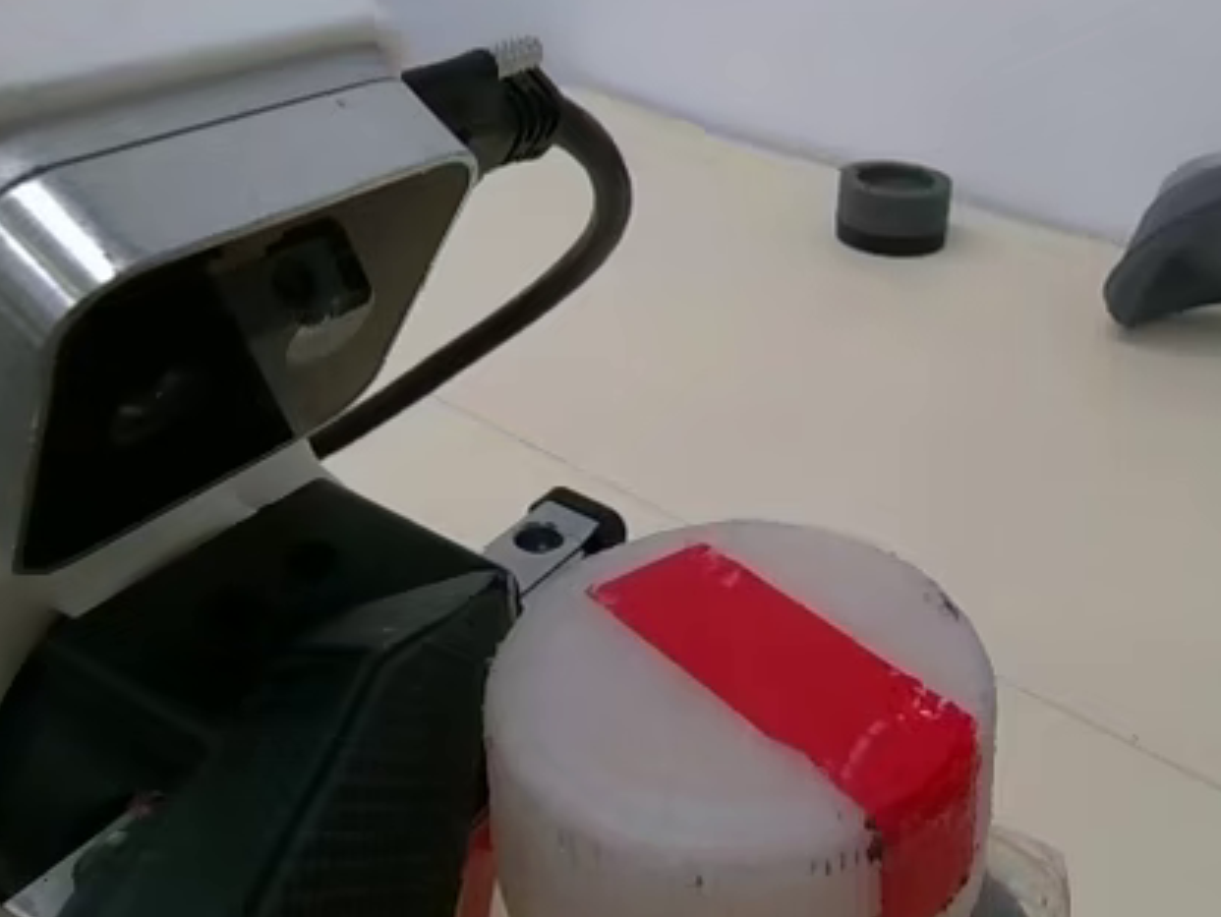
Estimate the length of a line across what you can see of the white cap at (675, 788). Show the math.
True size: about 4.0 cm
Edge pixels: (491, 788), (989, 788)
Size in pixels = 989 - 491 = 498 px
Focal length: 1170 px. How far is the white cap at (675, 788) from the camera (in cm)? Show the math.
Distance = focal length * true size / size in pixels = 1170 * 4.0 / 498 = 9.4 cm
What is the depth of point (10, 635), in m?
0.121
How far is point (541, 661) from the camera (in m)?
0.094
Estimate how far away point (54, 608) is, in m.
0.123
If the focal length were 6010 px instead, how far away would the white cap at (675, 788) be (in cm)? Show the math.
Distance = focal length * true size / size in pixels = 6010 * 4.0 / 498 = 48.3 cm
